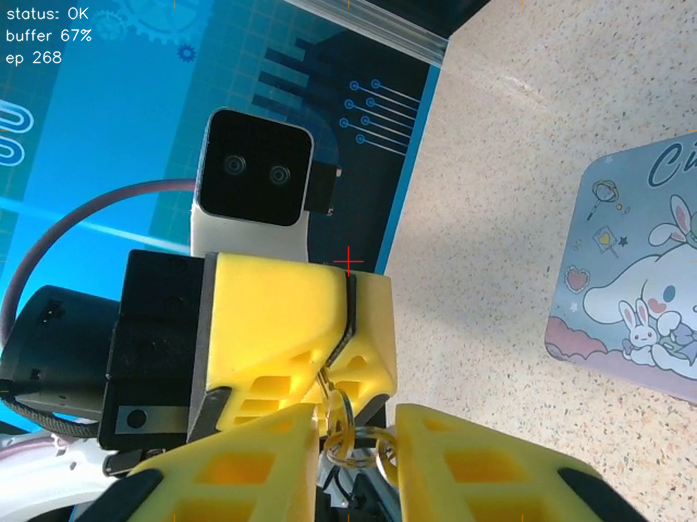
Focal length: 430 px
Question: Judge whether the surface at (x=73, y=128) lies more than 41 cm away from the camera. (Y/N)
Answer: Y.

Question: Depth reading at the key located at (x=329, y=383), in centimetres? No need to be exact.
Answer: It's roughly 10 cm from the lens.

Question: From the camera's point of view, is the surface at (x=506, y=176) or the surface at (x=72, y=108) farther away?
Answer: It's the surface at (x=72, y=108).

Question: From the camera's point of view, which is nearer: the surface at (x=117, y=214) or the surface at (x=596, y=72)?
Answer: It's the surface at (x=596, y=72).

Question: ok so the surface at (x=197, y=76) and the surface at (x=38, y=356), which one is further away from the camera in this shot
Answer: The more distant is the surface at (x=197, y=76).

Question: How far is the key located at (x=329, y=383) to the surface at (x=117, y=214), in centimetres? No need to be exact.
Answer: roughly 73 cm

